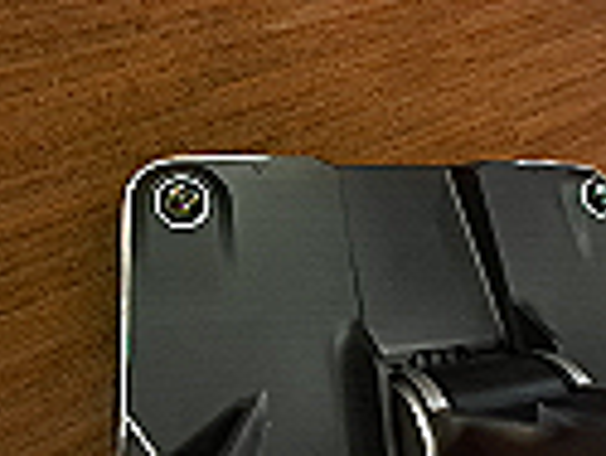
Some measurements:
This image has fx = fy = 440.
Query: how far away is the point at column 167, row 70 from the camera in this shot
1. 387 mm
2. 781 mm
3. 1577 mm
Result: 2
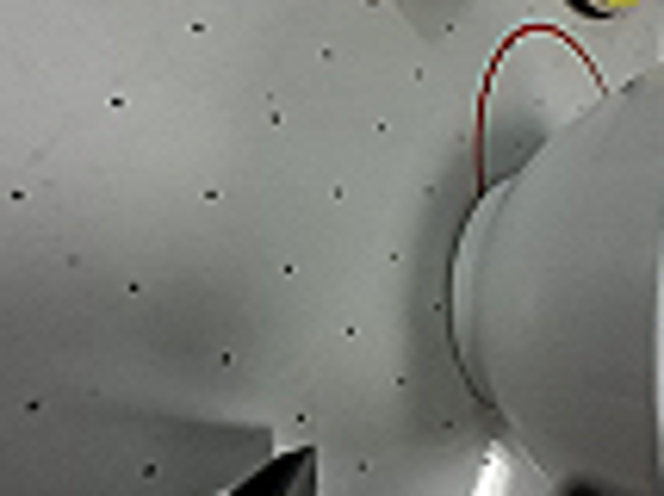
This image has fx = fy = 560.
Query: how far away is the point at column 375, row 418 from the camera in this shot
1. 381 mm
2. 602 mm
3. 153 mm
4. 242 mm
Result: 3
